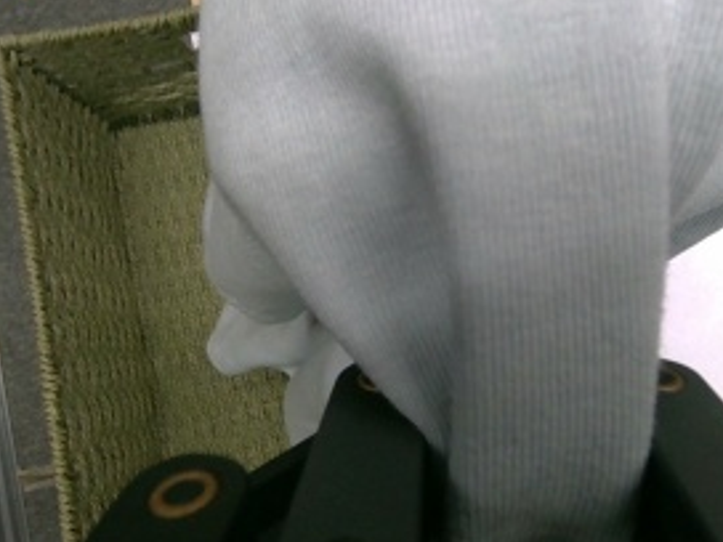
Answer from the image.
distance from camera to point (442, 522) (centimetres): 7
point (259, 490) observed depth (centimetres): 7
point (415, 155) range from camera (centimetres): 6
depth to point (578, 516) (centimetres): 7
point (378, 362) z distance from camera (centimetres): 7
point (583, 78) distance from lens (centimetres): 5
